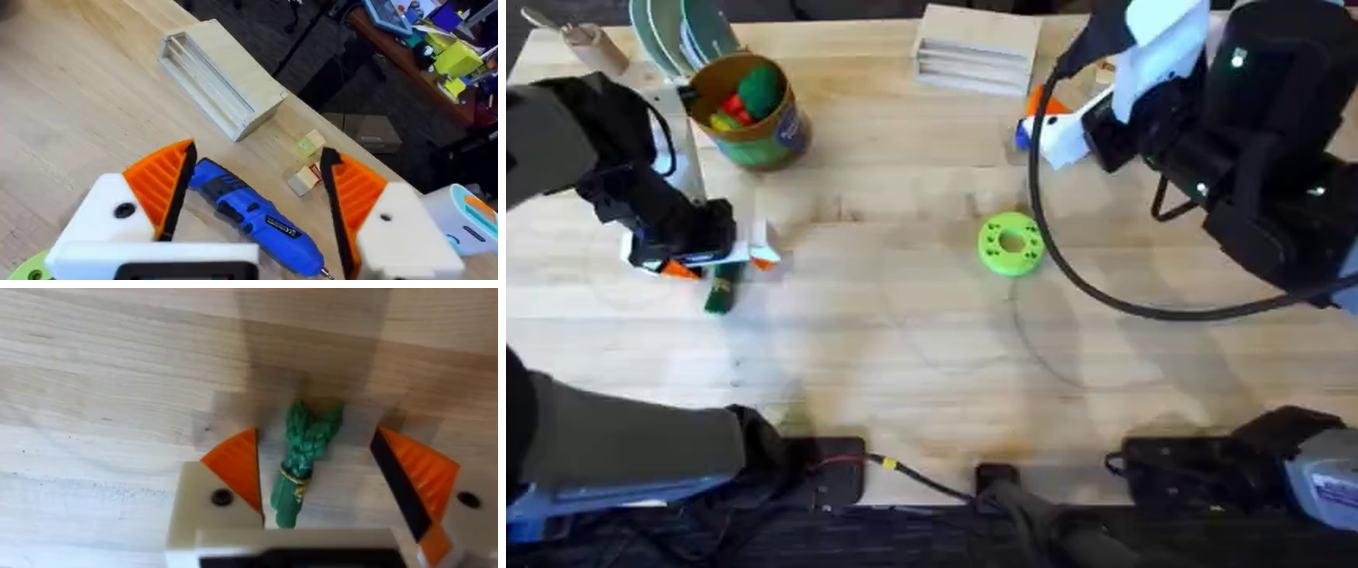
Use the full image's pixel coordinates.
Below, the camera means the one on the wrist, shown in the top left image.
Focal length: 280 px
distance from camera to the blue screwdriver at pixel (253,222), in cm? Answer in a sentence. From the viewpoint of this photo, the blue screwdriver at pixel (253,222) is 34 cm away.
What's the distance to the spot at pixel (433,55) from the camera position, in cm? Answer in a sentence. In this image, the depth of the spot at pixel (433,55) is roughly 120 cm.
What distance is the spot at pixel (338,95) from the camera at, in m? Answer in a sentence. The range from the camera to the spot at pixel (338,95) is 2.28 m.
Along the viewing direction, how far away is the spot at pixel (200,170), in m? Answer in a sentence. The camera sees the spot at pixel (200,170) at a depth of 0.35 m.
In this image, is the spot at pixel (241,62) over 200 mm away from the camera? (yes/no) yes
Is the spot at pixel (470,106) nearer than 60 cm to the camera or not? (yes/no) no
